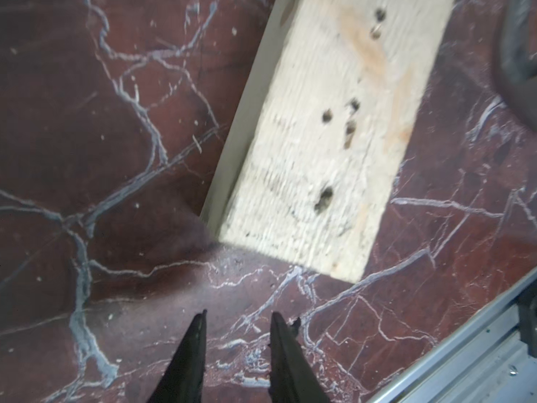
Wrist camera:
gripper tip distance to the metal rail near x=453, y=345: 25 cm.
